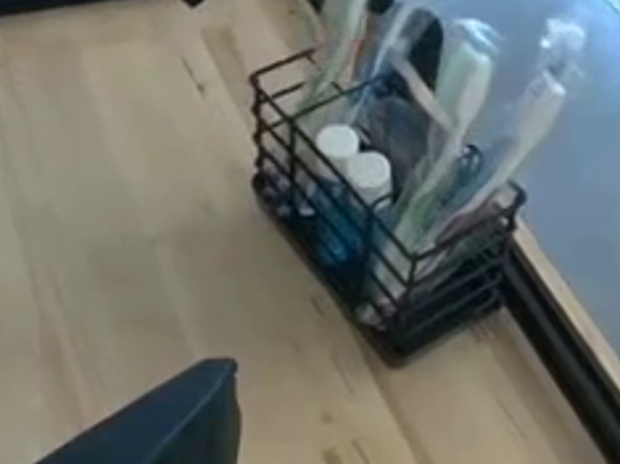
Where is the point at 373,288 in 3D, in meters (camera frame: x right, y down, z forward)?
(0.035, 0.031, 0.465)

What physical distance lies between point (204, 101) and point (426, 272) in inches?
9.71

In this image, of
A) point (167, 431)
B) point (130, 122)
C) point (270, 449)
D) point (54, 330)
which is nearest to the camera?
point (167, 431)

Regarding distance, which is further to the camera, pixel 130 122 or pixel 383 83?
pixel 130 122

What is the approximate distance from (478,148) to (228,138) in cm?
23.3

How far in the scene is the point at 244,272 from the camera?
1.673 feet

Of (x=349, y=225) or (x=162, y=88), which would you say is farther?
(x=162, y=88)

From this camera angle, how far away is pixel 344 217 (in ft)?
1.538

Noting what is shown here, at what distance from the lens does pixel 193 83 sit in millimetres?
616

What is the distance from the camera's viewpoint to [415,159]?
429 millimetres

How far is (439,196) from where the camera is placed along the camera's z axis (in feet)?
1.344

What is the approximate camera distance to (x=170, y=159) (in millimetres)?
566

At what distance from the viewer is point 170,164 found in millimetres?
563

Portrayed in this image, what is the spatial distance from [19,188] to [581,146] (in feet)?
5.112

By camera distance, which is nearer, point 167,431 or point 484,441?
point 167,431

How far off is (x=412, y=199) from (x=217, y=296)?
145mm

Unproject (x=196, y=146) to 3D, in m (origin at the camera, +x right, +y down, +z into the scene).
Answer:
(-0.073, -0.057, 0.576)

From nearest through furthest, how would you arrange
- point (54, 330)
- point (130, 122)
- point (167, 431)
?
point (167, 431), point (54, 330), point (130, 122)

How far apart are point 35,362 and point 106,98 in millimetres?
210

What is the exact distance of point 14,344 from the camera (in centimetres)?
47.0

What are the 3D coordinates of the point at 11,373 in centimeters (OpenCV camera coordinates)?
(-15.4, 7.4, 45.8)

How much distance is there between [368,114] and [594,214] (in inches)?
55.11

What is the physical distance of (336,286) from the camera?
0.499 meters
